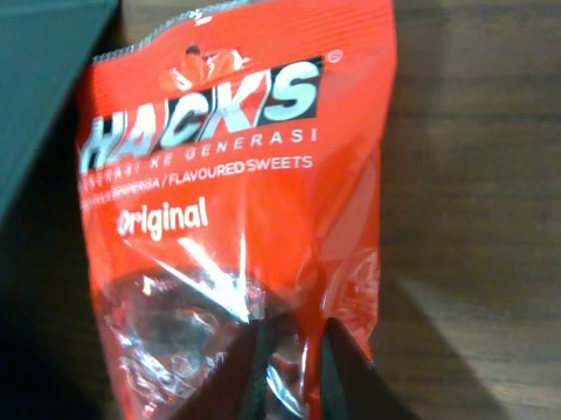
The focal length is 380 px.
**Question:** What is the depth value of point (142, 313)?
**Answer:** Approximately 4.1 inches.

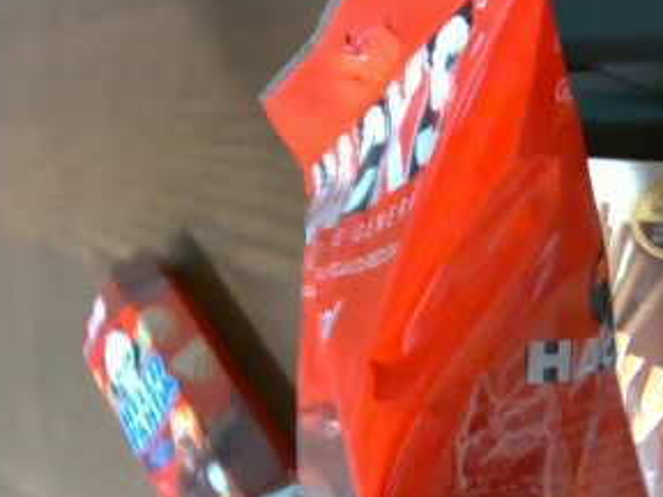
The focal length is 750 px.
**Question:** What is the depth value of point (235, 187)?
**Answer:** Approximately 14.9 inches.

